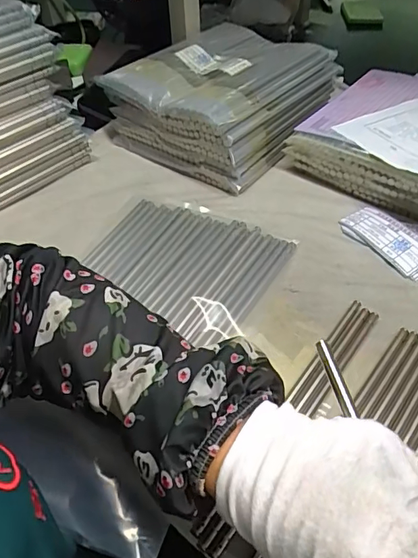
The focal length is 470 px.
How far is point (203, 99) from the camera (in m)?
0.561
